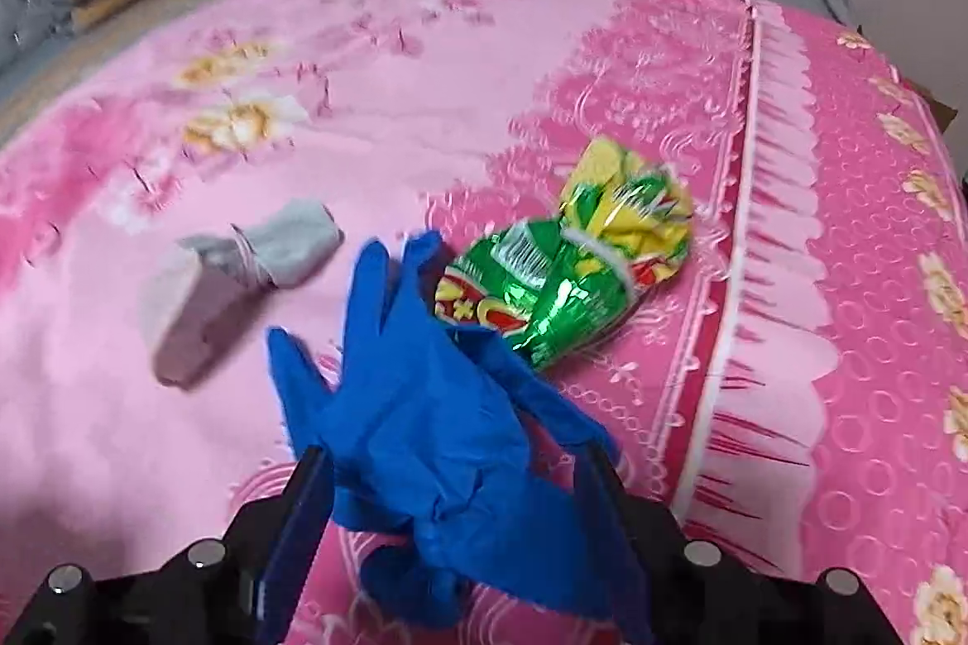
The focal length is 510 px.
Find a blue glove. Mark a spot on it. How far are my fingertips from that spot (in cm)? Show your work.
Where the fingertips would meet: at (461, 464), depth: about 12.9 cm
Blue glove: at (423, 434), depth: about 13.6 cm
Ahead = object depth - fingertip depth = 13.6 - 12.9 = 0.7 cm
Right of the fingertips: about -1.0 cm
Down from the fingertips: about -0.7 cm
Distance = sqrt(ahead^2 + right^2 + down^2) = sqrt(0.7^2 + (-1.0)^2 + (-0.7)^2) = 1.4 cm
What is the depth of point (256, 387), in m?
0.187
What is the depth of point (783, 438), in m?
0.149
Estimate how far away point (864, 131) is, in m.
0.255
